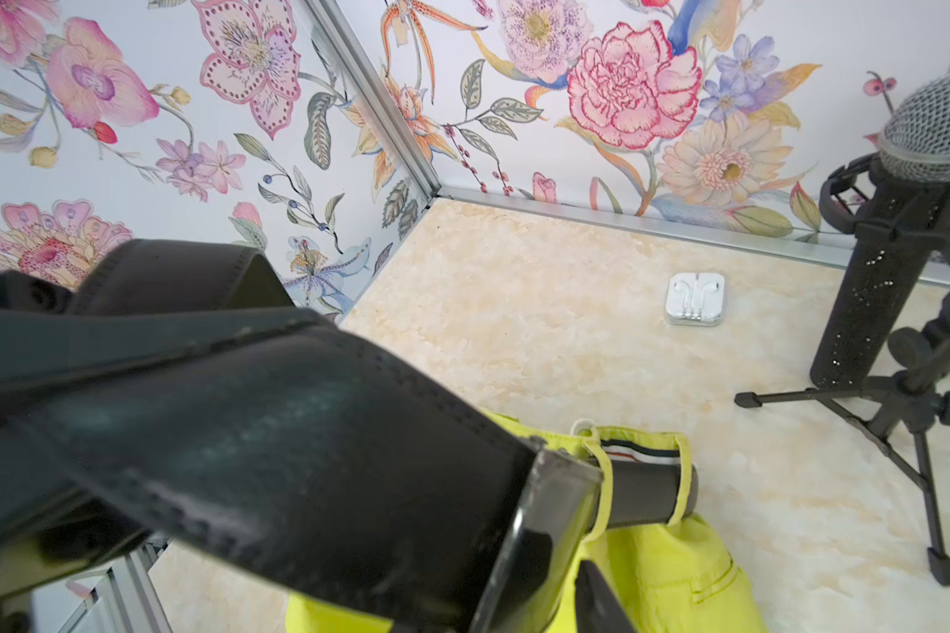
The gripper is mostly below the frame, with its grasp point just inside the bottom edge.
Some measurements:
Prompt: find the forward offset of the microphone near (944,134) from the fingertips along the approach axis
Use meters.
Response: 0.177 metres

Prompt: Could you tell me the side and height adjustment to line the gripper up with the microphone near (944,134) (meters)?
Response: right by 0.223 metres, then up by 0.087 metres

